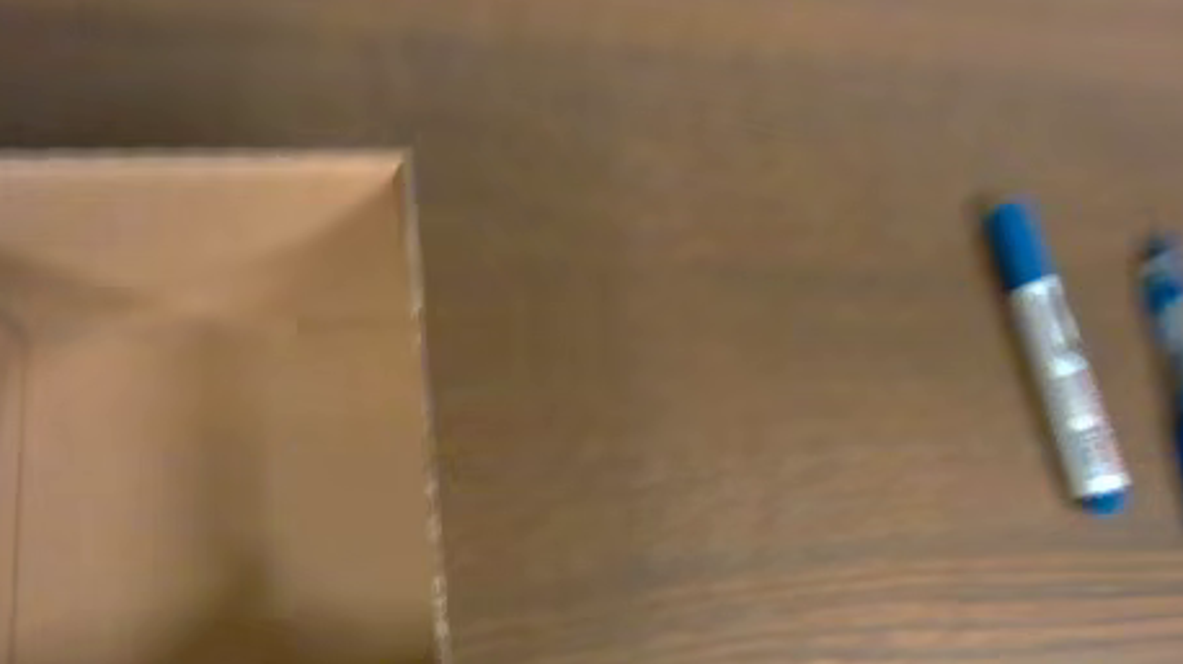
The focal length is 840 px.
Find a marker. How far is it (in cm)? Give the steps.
Pixel: (1044, 319)
Opposite edges: (1002, 205), (1110, 513)
Span in pixels = √((1110 − 1002)² + (513 − 205)²) = 326 px
Physical span ≈ 13.9 cm
Depth = focal length × physical span / span in pixels = 840 × 13.9 / 326 = 35.8 cm
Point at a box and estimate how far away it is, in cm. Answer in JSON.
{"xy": [120, 456], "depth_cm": 27.7}
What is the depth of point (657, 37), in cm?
36.7
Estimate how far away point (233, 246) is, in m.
0.243
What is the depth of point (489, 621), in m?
0.288
